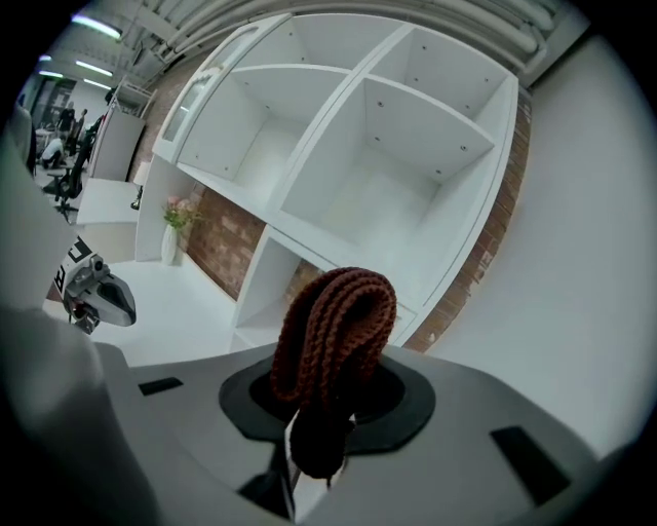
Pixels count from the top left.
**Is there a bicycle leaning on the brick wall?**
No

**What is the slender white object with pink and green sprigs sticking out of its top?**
A vase of flowers

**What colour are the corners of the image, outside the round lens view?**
Black

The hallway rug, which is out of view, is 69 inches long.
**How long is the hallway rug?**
69 inches

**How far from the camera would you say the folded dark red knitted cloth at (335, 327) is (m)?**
Approximately 0.061 m

